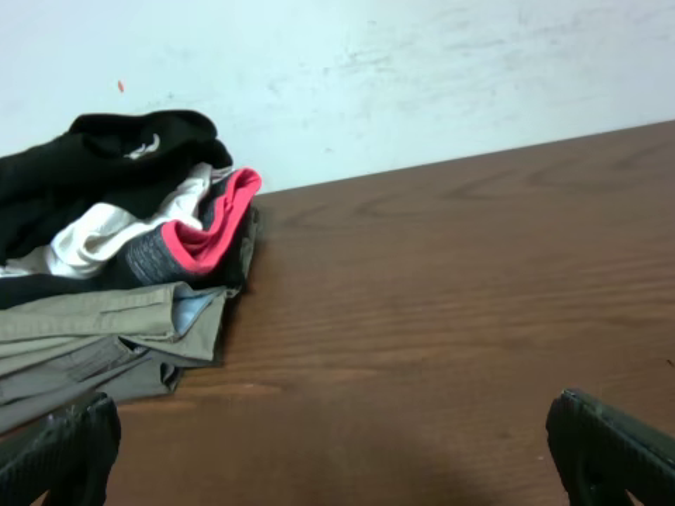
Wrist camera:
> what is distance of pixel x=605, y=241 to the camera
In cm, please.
About 41.3 cm.
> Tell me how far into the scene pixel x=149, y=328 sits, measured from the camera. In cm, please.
About 30.5 cm.
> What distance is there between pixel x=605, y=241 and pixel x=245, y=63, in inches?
About 16.9 in.
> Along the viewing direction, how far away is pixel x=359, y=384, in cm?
About 31.7 cm.
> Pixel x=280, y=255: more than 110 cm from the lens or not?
No.
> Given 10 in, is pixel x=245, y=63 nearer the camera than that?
No.
